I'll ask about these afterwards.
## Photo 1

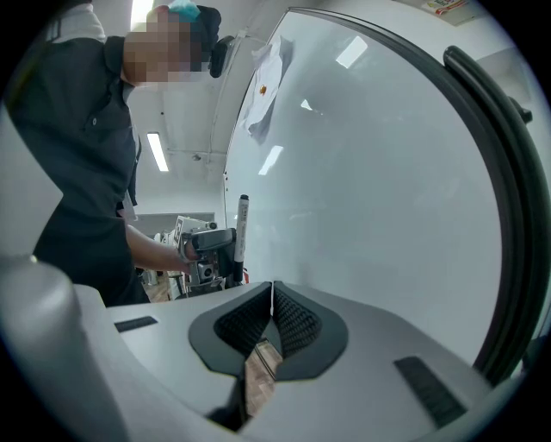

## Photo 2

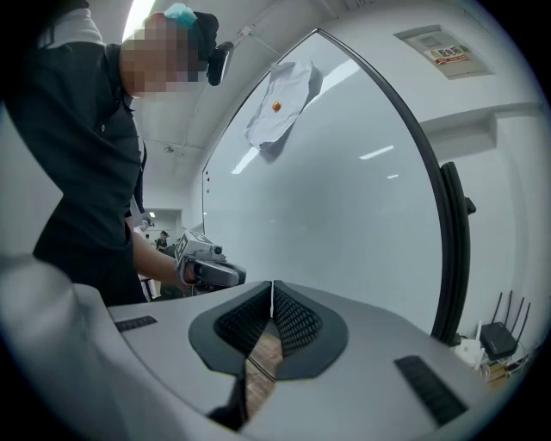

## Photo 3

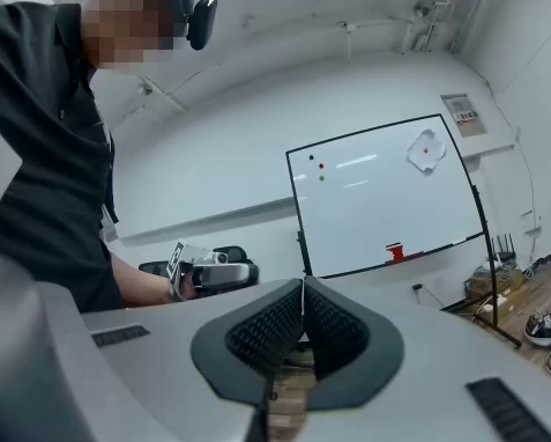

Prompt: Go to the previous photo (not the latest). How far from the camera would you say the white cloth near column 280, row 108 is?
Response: 313 millimeters

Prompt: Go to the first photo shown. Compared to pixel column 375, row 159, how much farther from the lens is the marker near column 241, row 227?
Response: 98 millimeters

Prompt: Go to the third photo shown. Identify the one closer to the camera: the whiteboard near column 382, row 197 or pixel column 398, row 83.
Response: the whiteboard near column 382, row 197

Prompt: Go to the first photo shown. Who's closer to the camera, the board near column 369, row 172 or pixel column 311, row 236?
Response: the board near column 369, row 172

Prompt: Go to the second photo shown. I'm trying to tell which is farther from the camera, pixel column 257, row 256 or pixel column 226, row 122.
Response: pixel column 226, row 122

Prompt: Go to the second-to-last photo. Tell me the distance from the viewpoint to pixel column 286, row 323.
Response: 76 millimeters

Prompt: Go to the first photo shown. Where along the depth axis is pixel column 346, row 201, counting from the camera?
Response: 130 millimeters

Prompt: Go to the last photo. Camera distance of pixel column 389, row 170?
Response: 931 millimeters

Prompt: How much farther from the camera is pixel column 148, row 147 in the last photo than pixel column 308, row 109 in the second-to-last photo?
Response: 2099 millimeters

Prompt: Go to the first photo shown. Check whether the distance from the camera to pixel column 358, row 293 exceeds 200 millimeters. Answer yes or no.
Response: no

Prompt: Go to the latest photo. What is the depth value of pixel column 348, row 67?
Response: 1459 millimeters

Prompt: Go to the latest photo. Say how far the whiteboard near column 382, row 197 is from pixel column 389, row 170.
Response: 186 millimeters

